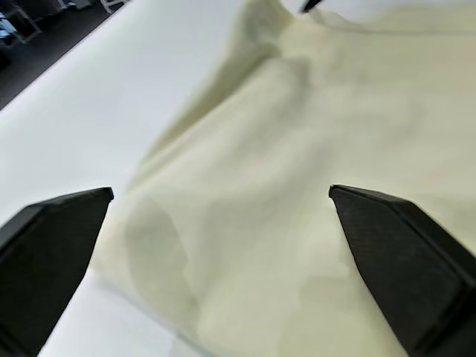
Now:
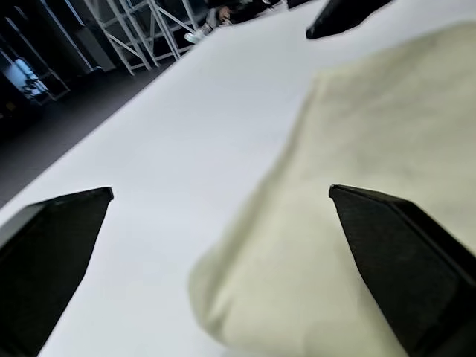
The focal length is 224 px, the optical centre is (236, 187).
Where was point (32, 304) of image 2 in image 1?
on the gripper
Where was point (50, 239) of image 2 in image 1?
on the gripper
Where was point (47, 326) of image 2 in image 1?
on the gripper
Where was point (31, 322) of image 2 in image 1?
on the gripper
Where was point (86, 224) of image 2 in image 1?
on the gripper
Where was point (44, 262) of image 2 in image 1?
on the gripper
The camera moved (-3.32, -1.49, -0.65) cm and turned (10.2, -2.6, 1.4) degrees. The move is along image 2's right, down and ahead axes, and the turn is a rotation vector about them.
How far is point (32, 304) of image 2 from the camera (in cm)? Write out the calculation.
Match in image 1: it moves with the camera, so can't triangulate
Depth by eye ≈ 5.6 cm
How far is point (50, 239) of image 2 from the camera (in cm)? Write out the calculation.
Match in image 1: it moves with the camera, so can't triangulate
Depth by eye ≈ 6.3 cm
